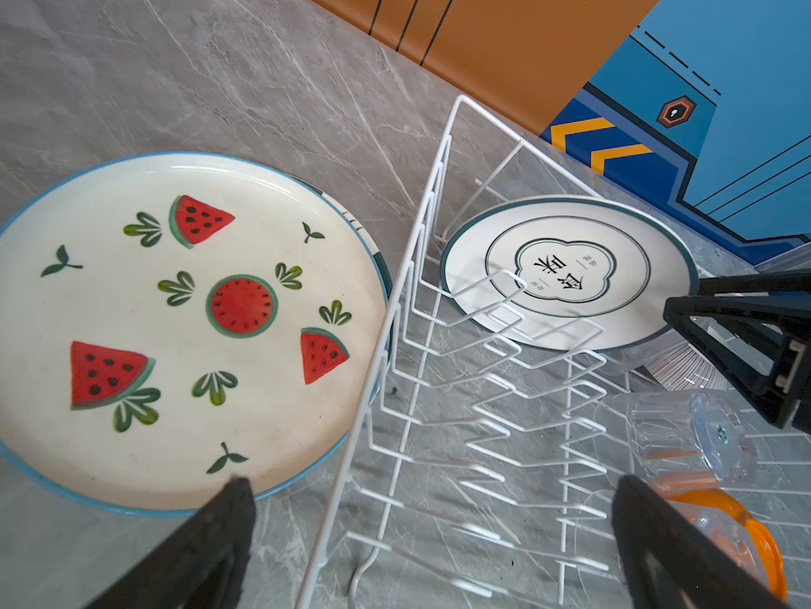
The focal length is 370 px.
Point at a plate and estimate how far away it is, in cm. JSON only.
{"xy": [173, 303], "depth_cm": 21.2}
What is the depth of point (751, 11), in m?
0.413
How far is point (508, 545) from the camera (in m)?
0.283
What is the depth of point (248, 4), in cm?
37.1
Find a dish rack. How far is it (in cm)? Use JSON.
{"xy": [485, 456], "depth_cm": 30.5}
